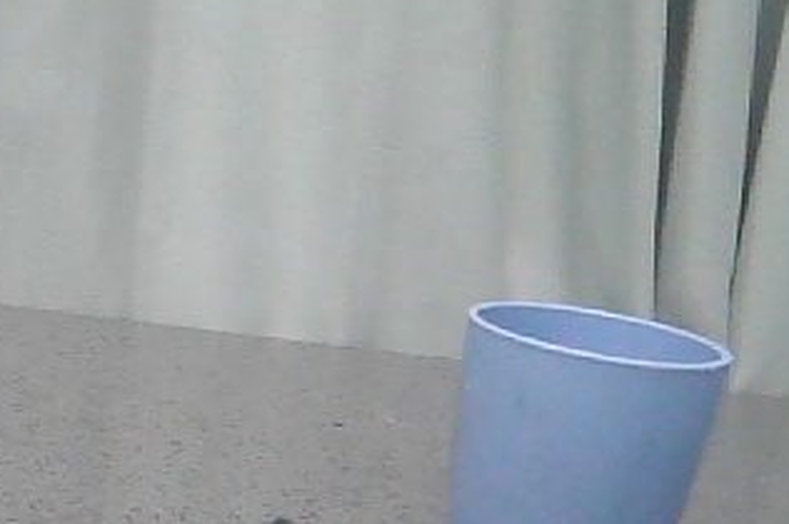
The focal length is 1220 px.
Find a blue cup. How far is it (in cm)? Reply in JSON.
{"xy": [588, 407], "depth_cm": 34.3}
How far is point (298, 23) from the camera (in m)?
0.742
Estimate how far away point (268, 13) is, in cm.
74.1
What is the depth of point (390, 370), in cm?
75.4
